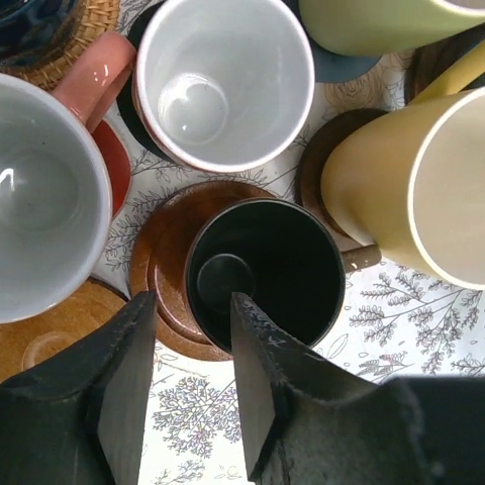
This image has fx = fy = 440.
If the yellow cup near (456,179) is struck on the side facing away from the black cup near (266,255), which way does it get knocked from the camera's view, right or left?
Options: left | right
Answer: left
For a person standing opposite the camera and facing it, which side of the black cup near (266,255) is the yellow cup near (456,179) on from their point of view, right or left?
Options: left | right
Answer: left
